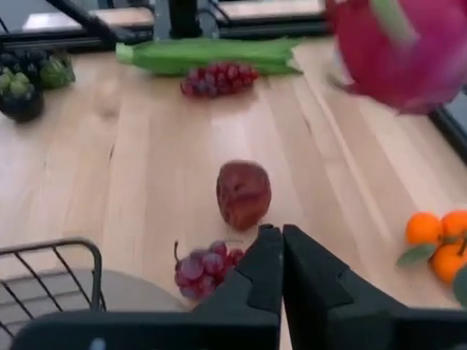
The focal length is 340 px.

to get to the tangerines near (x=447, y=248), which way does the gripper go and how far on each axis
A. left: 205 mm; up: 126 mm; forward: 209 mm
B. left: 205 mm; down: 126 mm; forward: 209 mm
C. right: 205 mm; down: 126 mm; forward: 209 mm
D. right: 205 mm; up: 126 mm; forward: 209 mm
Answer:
C
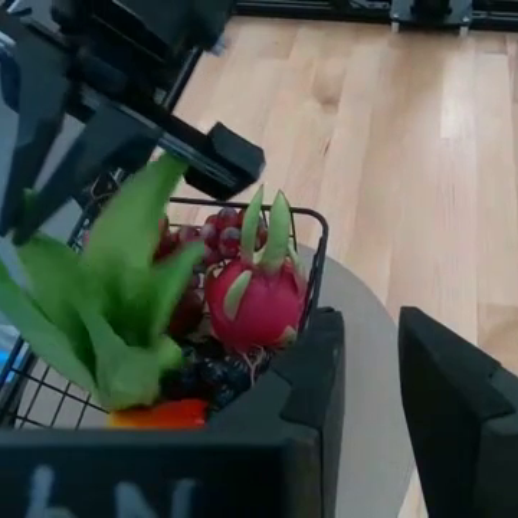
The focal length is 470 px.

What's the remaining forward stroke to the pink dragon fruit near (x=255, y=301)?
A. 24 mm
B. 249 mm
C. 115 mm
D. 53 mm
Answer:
B
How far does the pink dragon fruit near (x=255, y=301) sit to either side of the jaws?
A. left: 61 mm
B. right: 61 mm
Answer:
A
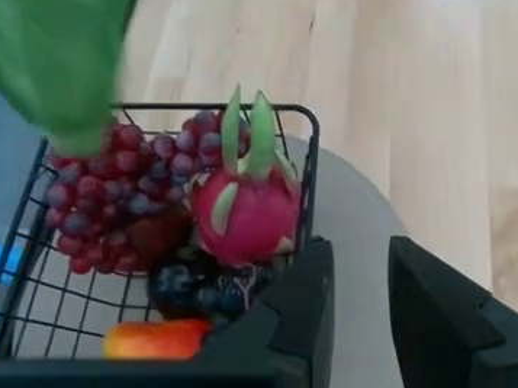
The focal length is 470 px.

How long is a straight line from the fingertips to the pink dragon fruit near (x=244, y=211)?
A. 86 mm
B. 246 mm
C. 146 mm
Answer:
B
